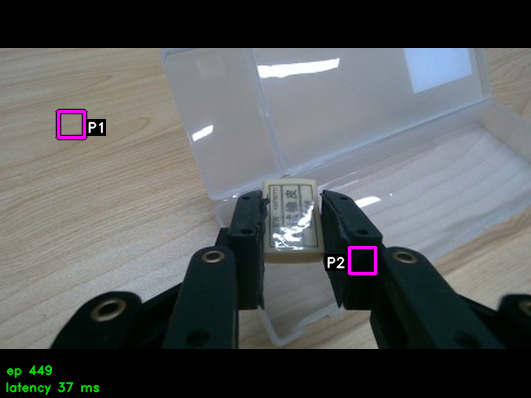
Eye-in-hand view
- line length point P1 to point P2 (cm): 21.0
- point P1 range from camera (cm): 18.9
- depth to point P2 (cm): 7.5
